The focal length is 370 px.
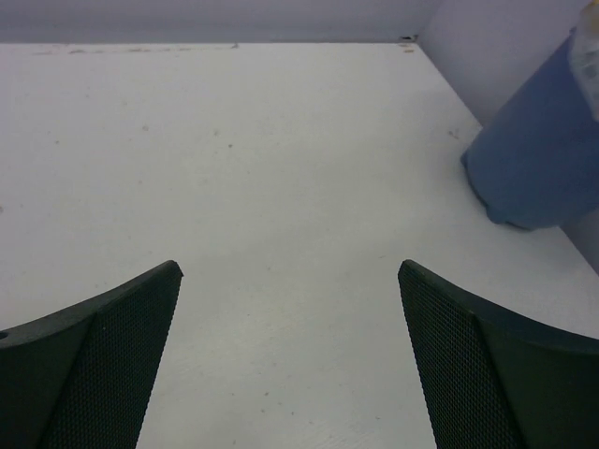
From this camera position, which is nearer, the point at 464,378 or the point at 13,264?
the point at 464,378

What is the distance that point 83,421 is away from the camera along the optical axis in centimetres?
8.1

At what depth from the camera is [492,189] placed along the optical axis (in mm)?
578

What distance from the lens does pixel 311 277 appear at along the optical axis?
438 millimetres

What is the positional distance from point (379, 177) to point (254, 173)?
198 mm

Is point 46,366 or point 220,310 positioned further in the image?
point 220,310

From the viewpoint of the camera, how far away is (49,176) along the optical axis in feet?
1.277

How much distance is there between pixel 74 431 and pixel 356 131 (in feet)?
1.875

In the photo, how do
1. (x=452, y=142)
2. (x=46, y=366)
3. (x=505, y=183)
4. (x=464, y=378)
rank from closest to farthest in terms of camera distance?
(x=46, y=366) < (x=464, y=378) < (x=505, y=183) < (x=452, y=142)

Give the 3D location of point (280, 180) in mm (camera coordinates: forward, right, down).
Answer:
(494, -34, -64)

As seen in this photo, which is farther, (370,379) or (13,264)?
(370,379)

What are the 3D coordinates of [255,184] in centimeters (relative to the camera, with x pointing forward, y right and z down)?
(47.6, -6.6, -5.6)

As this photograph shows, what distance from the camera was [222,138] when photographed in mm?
495

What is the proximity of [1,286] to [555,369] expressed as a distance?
414 mm

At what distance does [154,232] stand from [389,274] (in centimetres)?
29.2

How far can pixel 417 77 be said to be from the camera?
74.8 centimetres

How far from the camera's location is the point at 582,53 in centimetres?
43.1

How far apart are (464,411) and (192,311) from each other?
0.322 m

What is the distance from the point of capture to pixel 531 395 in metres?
0.069

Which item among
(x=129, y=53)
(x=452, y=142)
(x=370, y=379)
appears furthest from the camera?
(x=452, y=142)

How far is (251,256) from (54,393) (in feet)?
1.157

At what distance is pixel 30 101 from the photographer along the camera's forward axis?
0.424 meters

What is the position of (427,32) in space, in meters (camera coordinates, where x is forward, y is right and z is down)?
(0.847, 0.286, -0.458)
